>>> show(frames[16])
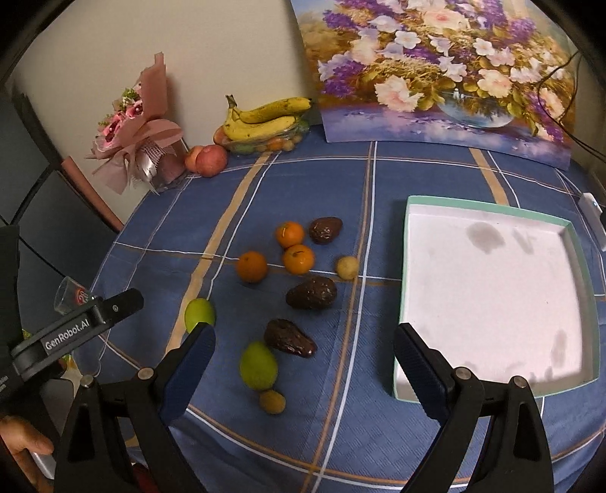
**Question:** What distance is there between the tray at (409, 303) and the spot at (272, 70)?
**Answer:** about 533mm

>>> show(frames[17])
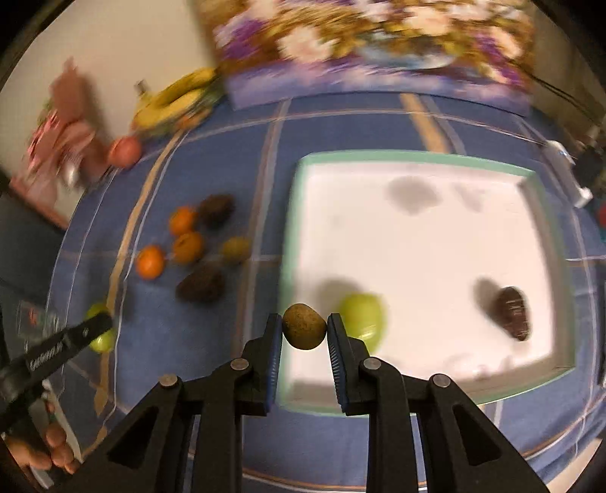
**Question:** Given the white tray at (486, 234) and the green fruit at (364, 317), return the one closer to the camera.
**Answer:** the green fruit

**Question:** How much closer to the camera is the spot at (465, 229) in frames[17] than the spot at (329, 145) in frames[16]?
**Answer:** 237mm

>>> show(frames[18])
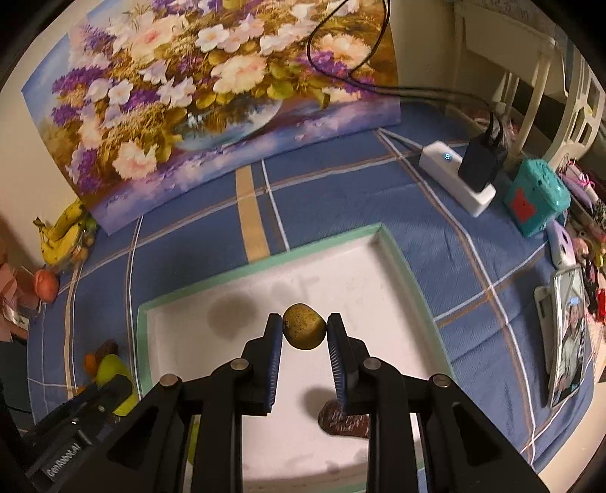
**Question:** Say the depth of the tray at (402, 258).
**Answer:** about 202mm

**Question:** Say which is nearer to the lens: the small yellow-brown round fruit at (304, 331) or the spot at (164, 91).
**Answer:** the small yellow-brown round fruit at (304, 331)

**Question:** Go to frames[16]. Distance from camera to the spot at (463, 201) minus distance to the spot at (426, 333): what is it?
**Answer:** about 36mm

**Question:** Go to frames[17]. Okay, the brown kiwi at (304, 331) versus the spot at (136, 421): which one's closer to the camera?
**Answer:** the spot at (136, 421)

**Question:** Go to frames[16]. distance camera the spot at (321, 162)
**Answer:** about 396mm

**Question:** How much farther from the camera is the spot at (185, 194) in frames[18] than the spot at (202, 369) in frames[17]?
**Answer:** 148mm

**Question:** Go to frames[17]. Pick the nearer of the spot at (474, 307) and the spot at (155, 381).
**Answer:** the spot at (474, 307)

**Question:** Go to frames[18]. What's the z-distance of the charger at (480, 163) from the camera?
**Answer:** about 190mm

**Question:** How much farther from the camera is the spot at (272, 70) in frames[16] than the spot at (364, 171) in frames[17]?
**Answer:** 159mm

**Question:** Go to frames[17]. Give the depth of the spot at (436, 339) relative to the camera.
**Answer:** about 163mm

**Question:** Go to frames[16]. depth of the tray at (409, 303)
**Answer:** about 223mm

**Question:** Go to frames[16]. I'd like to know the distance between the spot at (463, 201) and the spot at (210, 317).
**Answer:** about 352mm

